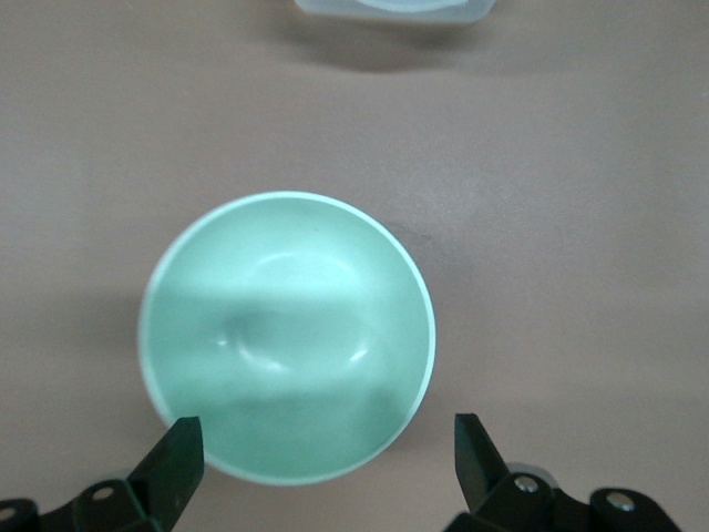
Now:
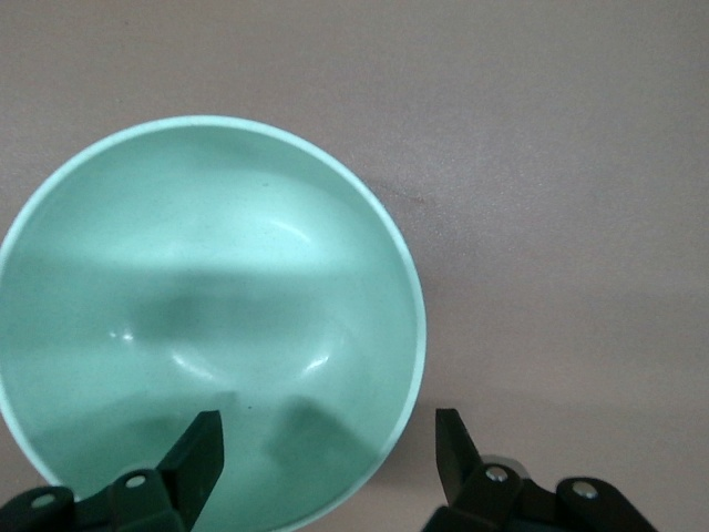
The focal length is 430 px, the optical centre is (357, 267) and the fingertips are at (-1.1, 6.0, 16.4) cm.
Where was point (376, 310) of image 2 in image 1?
[398, 319]
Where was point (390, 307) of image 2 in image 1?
[409, 316]
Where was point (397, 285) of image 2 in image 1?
[413, 301]
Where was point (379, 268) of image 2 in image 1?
[400, 289]
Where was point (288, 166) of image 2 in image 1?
[334, 219]
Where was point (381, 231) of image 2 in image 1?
[402, 264]
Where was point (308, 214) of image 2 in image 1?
[347, 249]
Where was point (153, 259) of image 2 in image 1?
[235, 286]
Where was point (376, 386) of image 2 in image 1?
[398, 375]
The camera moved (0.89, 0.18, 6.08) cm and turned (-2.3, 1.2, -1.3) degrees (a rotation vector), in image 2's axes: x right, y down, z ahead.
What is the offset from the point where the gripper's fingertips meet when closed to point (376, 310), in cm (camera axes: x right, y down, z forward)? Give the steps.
In image 1: (398, 319)
Lens distortion: small
Without the rotation = (398, 319) rotated by (2.3, -1.2, 1.3) degrees = (388, 302)
Disparity in x = 388 − 376 = 12 px
Pixels from centre = 388 − 357 = 31 px
Depth = (focal length × move right − pixels from centre × move ahead) / disparity = (430 × 0.89 − 31 × 6.08) / 12 = (382.7 − 188.48) / 12 = 194.22 / 12 = 16.2 cm
Right of the camera = (x − centre x) × depth / focal length = (376 − 357) × 16.2 / 430 = 0.7 cm
Down from the camera = (y − centre y) × depth / focal length = (310 − 267) × 16.2 / 430 = 1.6 cm
Offset = (right, down, depth) − fingertips = (0.7, 1.6, 16.2) − (-1.1, 6.0, 16.4) = (1.8, -4.4, -0.2) cm
Between the fingers? no
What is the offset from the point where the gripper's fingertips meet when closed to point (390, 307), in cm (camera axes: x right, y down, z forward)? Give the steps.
In image 1: (409, 316)
Lens distortion: small
Without the rotation = (409, 316) rotated by (2.3, -1.2, 1.3) degrees = (399, 300)
Disparity in x = 399 − 390 = 9 px, too small to triangulate
Depth by eye ≈ 15.6 cm
Right of the camera = (x − centre x) × depth / focal length = (390 − 357) × 15.6 / 430 = 1.2 cm
Down from the camera = (y − centre y) × depth / focal length = (307 − 267) × 15.6 / 430 = 1.5 cm
Offset = (right, down, depth) − fingertips = (1.2, 1.5, 15.6) − (-1.1, 6.0, 16.4) = (2.3, -4.5, -0.8) cm
Between the fingers? no
